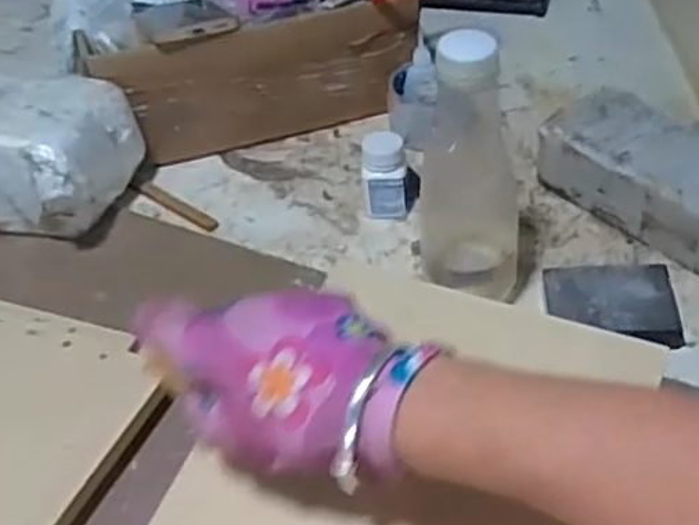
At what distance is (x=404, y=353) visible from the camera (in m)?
0.352

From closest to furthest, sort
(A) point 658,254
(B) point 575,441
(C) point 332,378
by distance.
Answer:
(B) point 575,441
(C) point 332,378
(A) point 658,254

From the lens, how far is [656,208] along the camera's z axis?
68.1 cm

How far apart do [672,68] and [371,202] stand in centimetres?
41.0

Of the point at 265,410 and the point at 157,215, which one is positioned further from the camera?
the point at 157,215

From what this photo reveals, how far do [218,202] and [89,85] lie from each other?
0.495 feet

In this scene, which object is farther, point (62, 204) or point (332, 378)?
point (62, 204)

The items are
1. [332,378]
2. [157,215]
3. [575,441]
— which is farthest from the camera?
[157,215]

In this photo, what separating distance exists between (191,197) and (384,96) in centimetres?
21.7

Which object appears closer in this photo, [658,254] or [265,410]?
[265,410]

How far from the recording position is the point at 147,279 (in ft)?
2.407

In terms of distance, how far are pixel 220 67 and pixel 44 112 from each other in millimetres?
160

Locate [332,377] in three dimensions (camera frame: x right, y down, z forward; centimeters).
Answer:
(-0.6, 4.7, 34.7)

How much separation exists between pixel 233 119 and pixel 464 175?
1.013 ft

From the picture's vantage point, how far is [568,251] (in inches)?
28.44

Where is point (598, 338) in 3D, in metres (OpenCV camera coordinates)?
(0.136, 0.042, 0.448)

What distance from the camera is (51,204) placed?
71.7 centimetres

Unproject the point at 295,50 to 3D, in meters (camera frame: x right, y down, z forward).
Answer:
(-0.050, -0.199, 0.801)

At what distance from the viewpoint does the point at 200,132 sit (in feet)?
2.770

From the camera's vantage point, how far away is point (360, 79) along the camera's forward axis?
840mm

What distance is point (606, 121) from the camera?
743 mm

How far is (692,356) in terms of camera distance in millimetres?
630

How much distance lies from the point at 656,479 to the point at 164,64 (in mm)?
621
